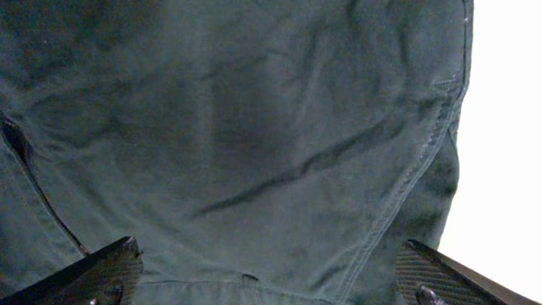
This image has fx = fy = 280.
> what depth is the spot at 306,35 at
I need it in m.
~0.141 m
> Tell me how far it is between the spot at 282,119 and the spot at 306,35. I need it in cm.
~4.6 cm
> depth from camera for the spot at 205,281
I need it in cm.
~21.6 cm
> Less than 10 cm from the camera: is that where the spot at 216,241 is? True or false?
False
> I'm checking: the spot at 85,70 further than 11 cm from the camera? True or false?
True
